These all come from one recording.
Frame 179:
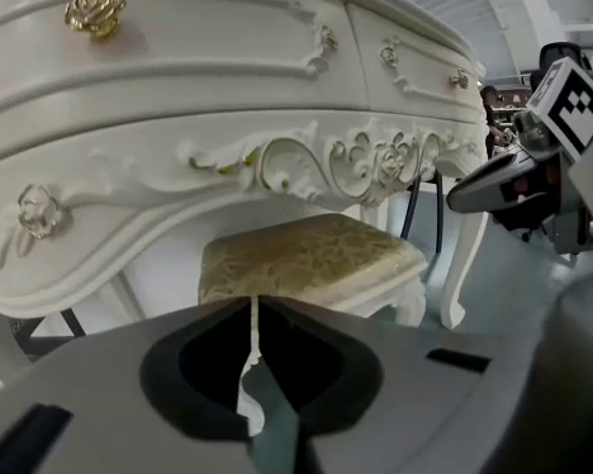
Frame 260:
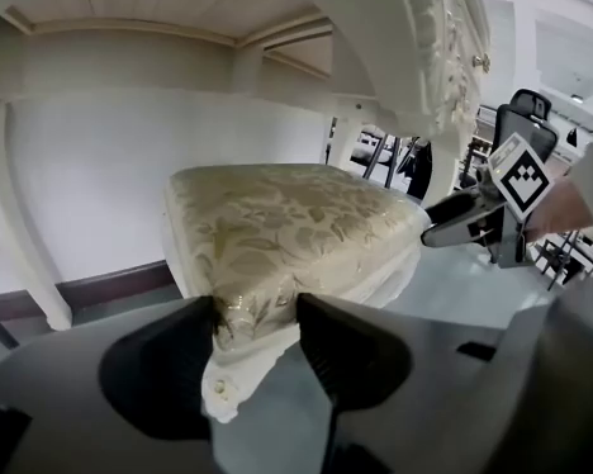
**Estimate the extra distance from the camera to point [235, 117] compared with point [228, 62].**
approximately 12.7 cm

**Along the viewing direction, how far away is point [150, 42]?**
approximately 14.4 cm

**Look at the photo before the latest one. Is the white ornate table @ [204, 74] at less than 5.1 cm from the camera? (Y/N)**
N

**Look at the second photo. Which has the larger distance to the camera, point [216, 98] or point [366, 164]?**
point [366, 164]

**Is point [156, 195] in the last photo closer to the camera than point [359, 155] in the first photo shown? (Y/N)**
N

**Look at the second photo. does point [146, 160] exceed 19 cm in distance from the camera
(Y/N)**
Y

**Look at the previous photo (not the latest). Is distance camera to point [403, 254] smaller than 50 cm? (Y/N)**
Y

